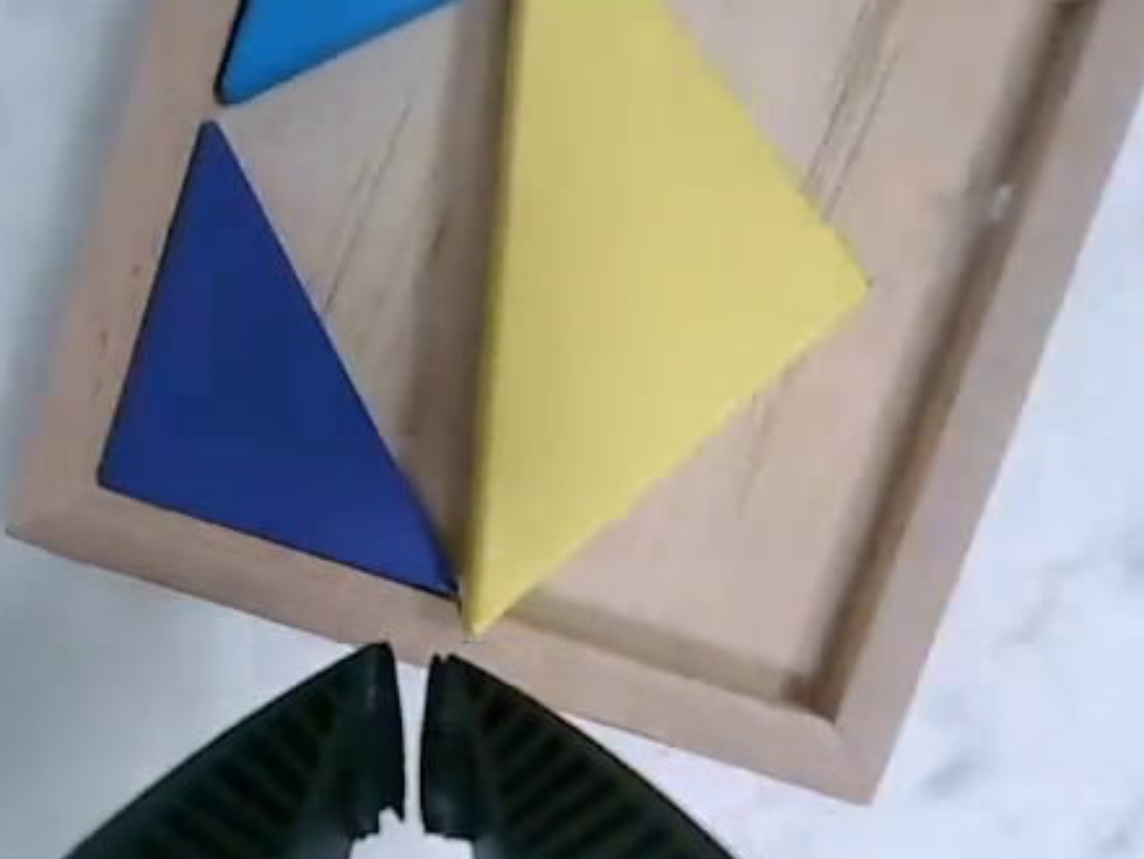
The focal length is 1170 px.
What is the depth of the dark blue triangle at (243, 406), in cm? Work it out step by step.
Actual size ≈ 4.0 cm
Opposite edges: (100, 484), (337, 356)
Size in pixels = sqrt((337 - 100)^2 + (484 - 356)^2) = 269 px
Depth = focal length * actual size / size in pixels = 1170 * 4.0 / 269 = 17.4 cm
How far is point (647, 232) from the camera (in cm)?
17.4
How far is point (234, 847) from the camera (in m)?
0.103
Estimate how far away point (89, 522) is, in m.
0.177
